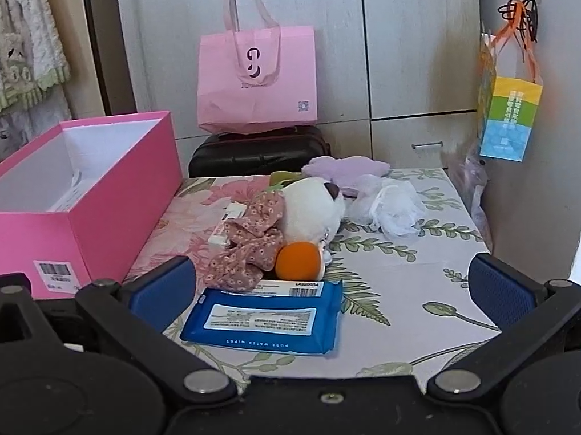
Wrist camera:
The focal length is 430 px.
Is the horizontal gap from the pink box seen at (15, 215) to the left edge bigger than half the image width?
=> No.
Which way must the camera pan, left or right, for the pink box seen at (15, 215) to leave the frame without ever passing the middle?
=> Right.
